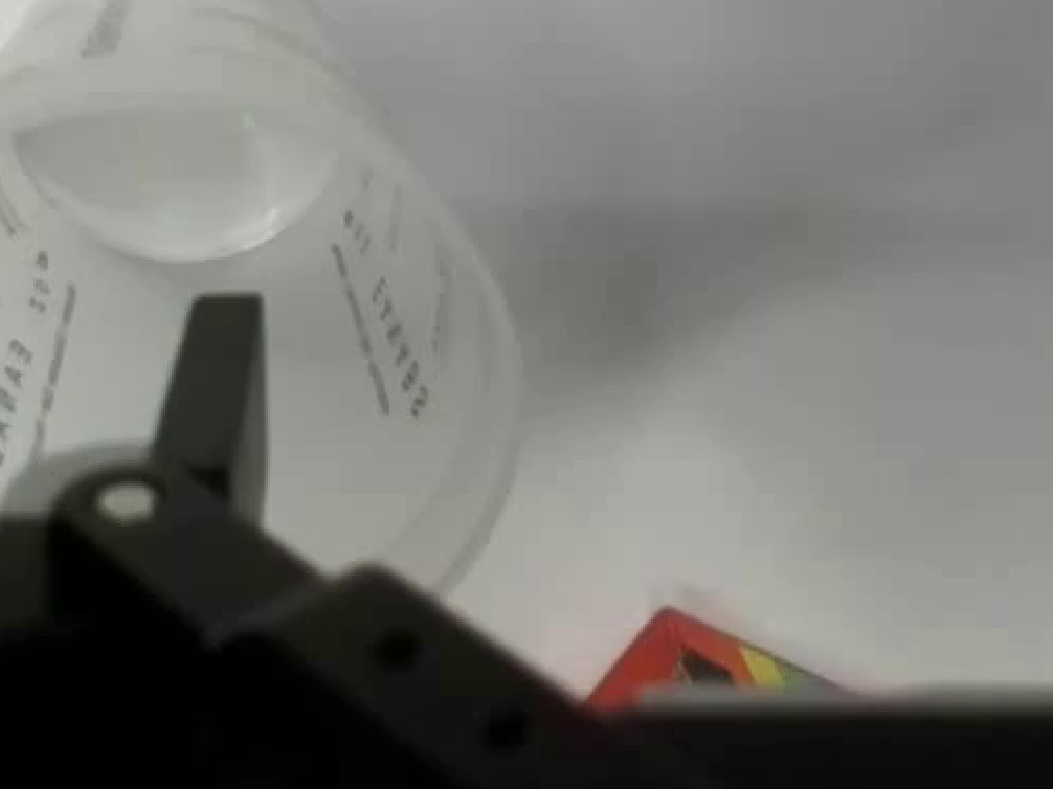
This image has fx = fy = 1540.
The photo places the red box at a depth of 14.1 inches.
